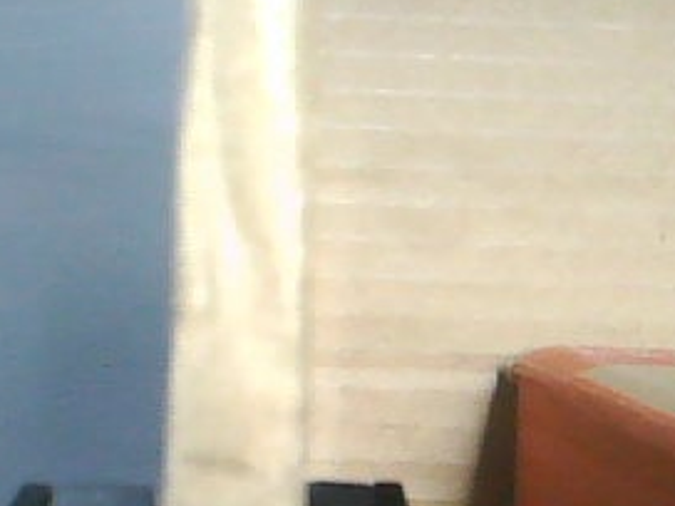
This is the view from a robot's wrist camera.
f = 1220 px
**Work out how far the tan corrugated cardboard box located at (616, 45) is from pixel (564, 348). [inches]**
2.6 in

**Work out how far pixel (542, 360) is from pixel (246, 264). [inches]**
6.6 in

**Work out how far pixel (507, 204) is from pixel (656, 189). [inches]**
1.3 in

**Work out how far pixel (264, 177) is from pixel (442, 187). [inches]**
6.9 in

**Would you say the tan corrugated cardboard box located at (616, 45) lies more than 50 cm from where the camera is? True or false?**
false

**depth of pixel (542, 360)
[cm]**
24.2 cm

